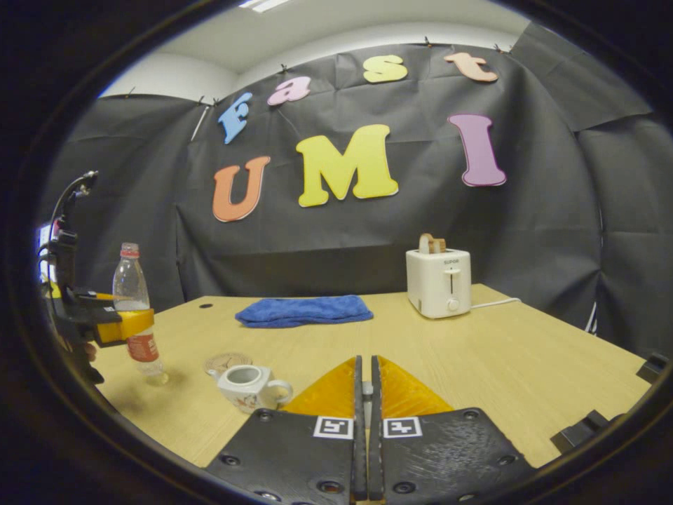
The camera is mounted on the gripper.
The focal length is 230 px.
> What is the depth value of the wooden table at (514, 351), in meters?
0.25 meters
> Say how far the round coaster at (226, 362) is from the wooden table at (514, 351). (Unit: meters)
0.50 meters
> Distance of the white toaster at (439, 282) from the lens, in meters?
0.44 meters
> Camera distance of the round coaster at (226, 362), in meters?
0.33 meters
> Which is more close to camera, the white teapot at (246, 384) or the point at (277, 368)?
The white teapot at (246, 384)
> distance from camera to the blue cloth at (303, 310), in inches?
22 inches
